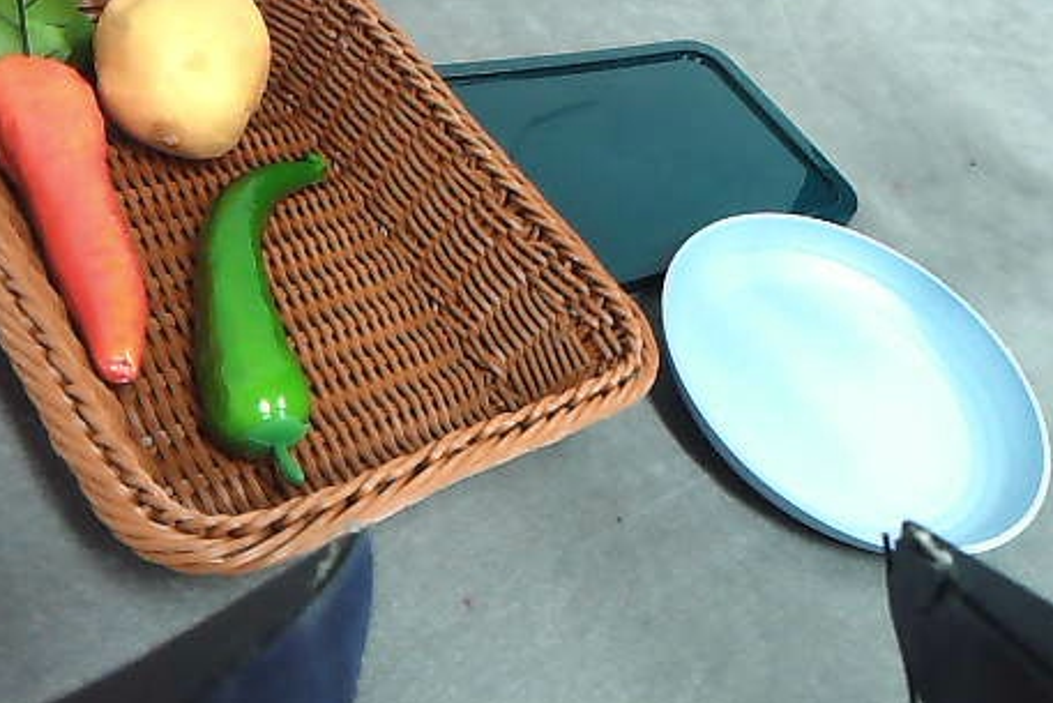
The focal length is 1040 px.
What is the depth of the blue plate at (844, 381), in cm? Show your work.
Actual size ~ 19.6 cm
Opposite edges: (697, 233), (1005, 541)
Size in pixels = sqrt((1005 - 697)**2 + (541 - 233)**2) = 436 px
Distance = focal length * actual size / size in pixels = 1040 * 19.6 / 436 = 46.8 cm
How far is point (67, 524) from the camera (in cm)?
33.0
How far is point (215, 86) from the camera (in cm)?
40.2
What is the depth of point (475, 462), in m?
0.328
